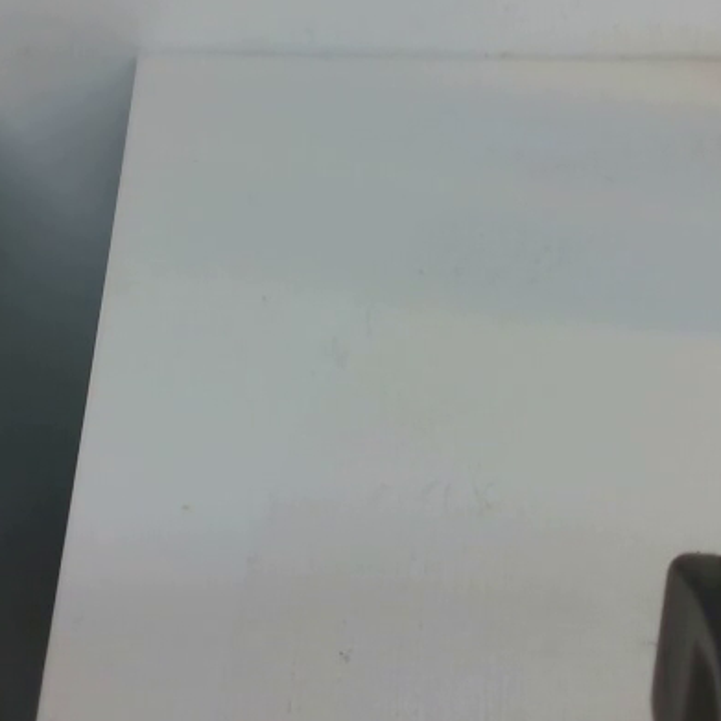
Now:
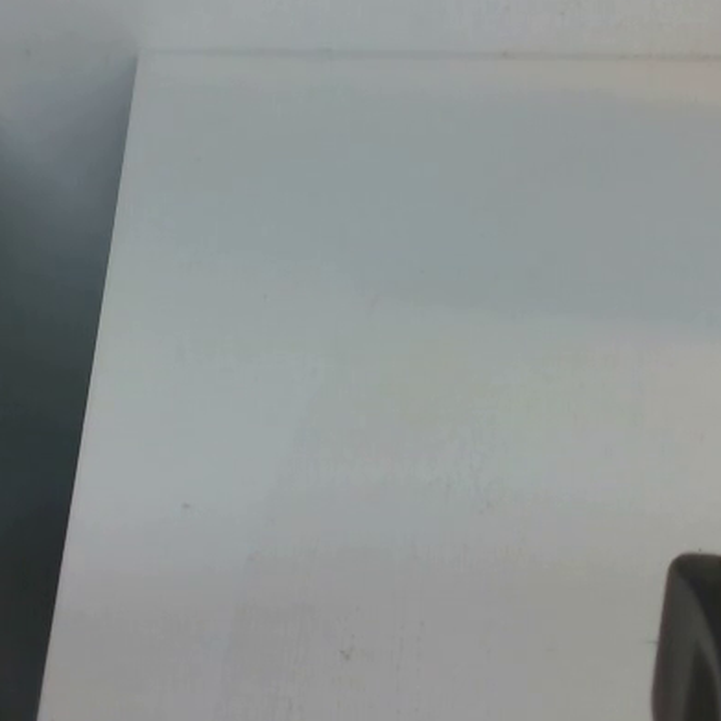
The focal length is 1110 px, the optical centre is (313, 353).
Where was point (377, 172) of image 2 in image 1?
[375, 174]
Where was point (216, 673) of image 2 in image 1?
[215, 677]
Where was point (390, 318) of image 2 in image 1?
[388, 320]
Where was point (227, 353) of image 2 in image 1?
[226, 355]
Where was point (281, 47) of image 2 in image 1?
[280, 48]
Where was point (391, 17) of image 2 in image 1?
[390, 18]
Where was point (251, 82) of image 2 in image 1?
[250, 83]
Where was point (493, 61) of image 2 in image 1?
[492, 62]
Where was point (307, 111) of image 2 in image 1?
[305, 113]
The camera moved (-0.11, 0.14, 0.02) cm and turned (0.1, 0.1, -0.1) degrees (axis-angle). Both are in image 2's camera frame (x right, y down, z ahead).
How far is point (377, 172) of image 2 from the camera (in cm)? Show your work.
Same point in image 1: (375, 174)
Lens distortion: small
With the camera's turn undone = (375, 174) rotated by (-0.1, -0.1, 0.1) degrees = (373, 176)
Shift in x = 373 − 377 = -4 px, too small to triangulate
Depth ≈ 49.1 cm
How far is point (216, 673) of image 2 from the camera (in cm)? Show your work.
Same point in image 1: (215, 677)
Lens distortion: small
With the camera's turn undone = (215, 677) rotated by (-0.1, -0.1, 0.1) degrees = (212, 679)
Shift in y = 679 − 673 = 6 px, too small to triangulate
Depth ≈ 30.0 cm
